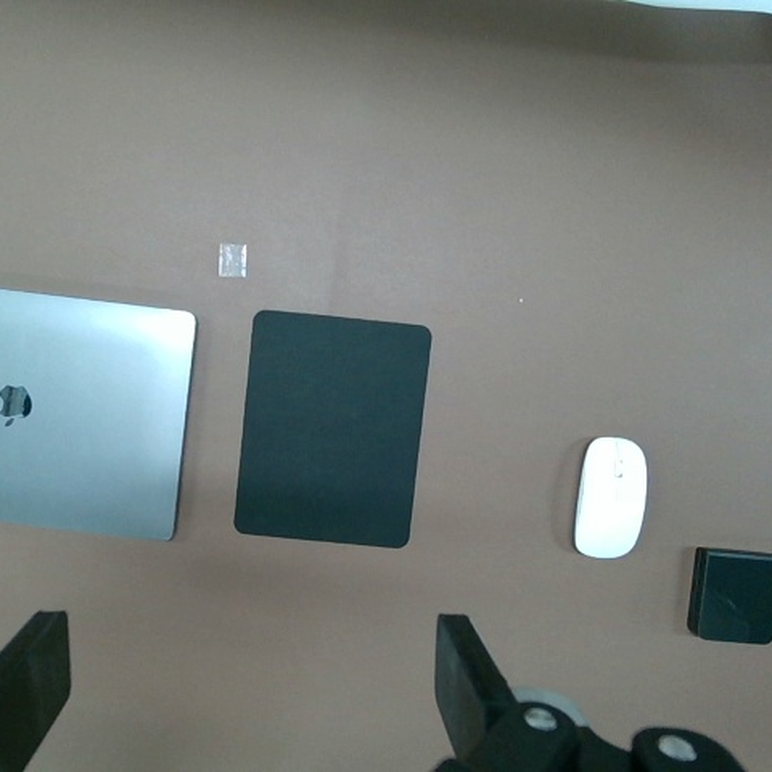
Which is the smaller physical object here, the silver laptop or the white mouse?
Answer:
white mouse
The silver laptop is the destination. Which way should the white mouse be pushed: left or right?
Answer:
left
